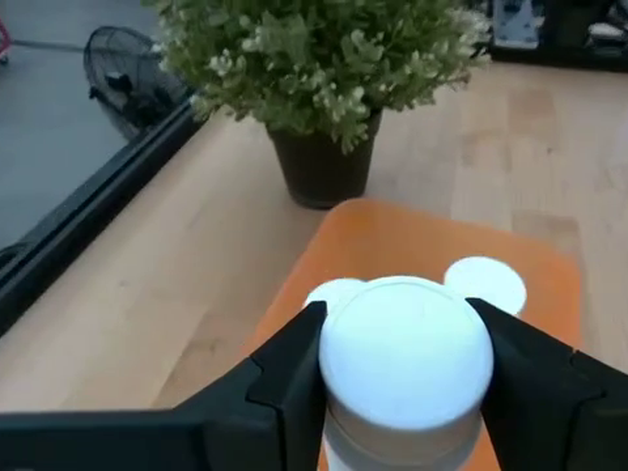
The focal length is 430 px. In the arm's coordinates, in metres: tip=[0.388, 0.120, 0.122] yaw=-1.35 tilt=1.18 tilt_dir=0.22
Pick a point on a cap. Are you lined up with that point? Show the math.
Cap: at (403, 351)
Going straight down, the gripper lands at: (391, 314)
Offset right in the picture: about 0.001 m
Offset up in the picture: about -0.019 m
Picture right, in the arm's axes = (cos(yaw), sin(yaw)) = (cos(-1.35), sin(-1.35)) = (0.219, -0.976)
Picture up, in the arm's axes = (-sin(yaw), cos(yaw)) = (0.976, 0.219)
Move = offset right * picture right + offset up * picture up = 0.001 * (0.219, -0.976) + (-0.019) * (0.976, 0.219) = (-0.018, -0.005) m
Goal = tip + move = (0.388, 0.120) + (-0.018, -0.005) = (0.370, 0.115) m
Distance to move = sqrt((-0.018)^2 + (-0.005)^2) = 0.019 m
Lined up (within 0.02 m)? 0.019 < 0.02, so yes
